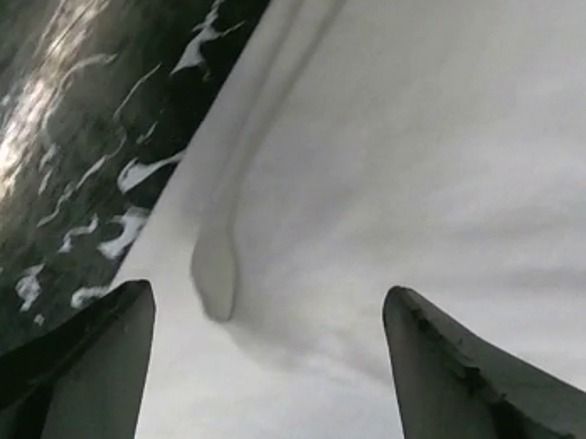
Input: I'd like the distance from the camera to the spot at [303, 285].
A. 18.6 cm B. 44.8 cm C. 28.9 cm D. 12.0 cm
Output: A.
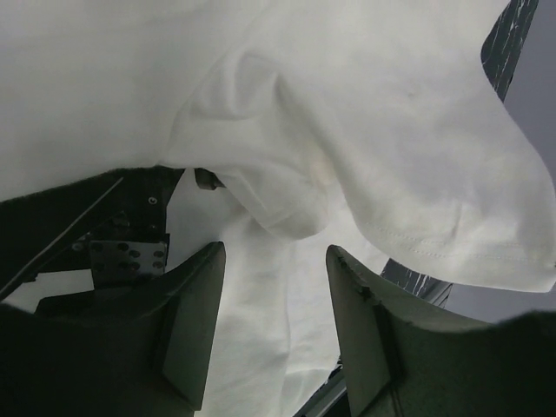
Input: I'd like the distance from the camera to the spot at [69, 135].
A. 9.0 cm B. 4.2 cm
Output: A.
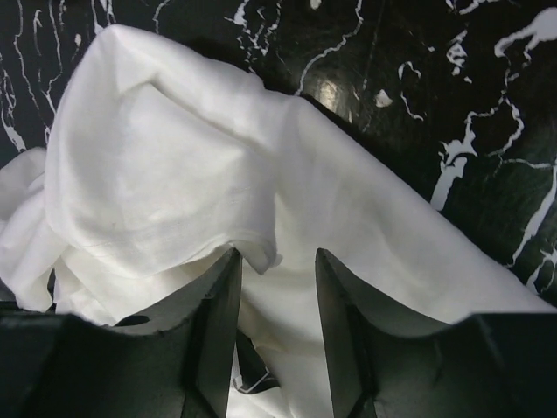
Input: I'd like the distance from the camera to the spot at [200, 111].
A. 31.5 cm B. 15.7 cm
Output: B.
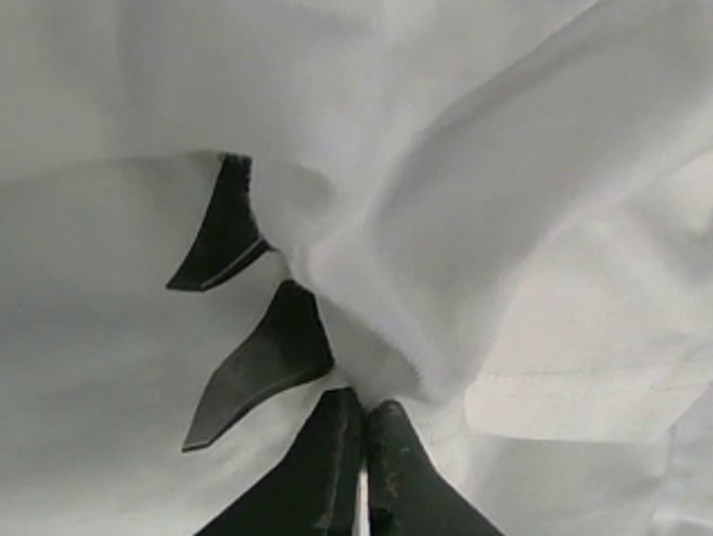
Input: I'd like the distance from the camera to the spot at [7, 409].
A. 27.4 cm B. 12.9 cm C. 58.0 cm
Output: B.
